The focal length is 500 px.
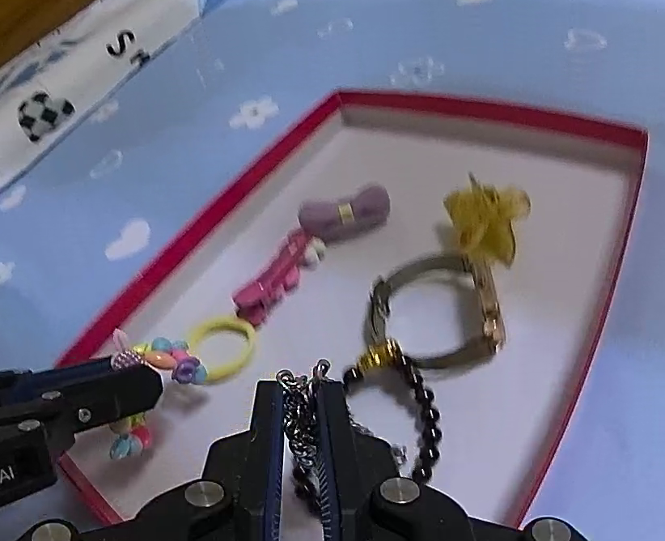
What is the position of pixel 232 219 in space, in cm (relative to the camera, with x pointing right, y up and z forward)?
(-5.8, 3.0, 28.4)

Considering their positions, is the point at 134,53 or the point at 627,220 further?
the point at 134,53

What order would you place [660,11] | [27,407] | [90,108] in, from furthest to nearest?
[90,108] → [660,11] → [27,407]

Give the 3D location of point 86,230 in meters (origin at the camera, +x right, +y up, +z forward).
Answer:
(-0.188, 0.031, 0.349)

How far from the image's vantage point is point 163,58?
0.572 m

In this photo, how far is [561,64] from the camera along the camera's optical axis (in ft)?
1.017

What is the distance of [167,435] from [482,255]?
0.163 m

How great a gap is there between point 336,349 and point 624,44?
31.6 centimetres

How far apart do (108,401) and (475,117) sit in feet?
0.803

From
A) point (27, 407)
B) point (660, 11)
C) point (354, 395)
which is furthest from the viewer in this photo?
point (660, 11)

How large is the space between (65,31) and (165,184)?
2.143 ft

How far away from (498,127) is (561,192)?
5.9 cm

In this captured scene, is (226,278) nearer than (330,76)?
Yes

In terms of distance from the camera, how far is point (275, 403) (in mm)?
106

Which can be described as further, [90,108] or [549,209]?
[90,108]

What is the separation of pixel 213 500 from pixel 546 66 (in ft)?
1.144

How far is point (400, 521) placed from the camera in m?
0.070

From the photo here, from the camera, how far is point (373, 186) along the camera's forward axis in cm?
24.8

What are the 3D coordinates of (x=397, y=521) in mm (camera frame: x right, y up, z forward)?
(11, -39, 70)

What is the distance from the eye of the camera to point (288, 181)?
1.014ft

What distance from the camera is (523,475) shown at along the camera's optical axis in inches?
6.02

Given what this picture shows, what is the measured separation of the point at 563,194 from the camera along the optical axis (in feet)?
0.771

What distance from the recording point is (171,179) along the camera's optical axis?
0.358 meters
